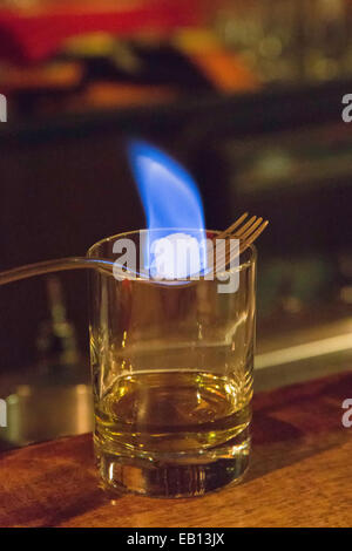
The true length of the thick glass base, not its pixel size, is 2.6 inches.
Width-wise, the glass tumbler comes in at 2.8 inches.
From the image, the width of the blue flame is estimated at 1.1 inches.
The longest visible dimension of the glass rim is 3.0 inches.
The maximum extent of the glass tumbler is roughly 4.7 inches.
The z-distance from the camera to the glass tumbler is 23.4 inches.
